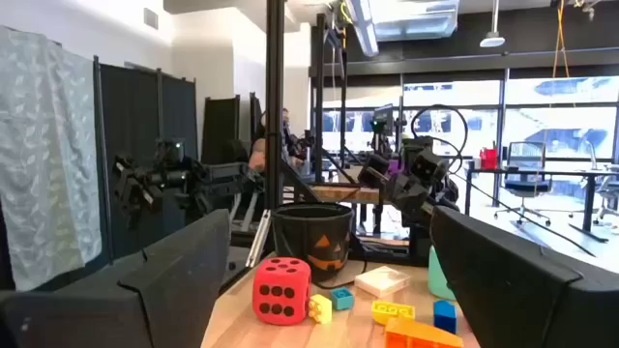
If this image had been mistakenly mirrored left-to-right, on which side of the orange block at column 409, row 333 would the red block at column 282, row 280 appear, left or right?
Answer: right
If the orange block at column 409, row 333 were nudged slightly to the left in the image, would the gap between it and the red block at column 282, row 280 in the photo shrink?
Answer: yes
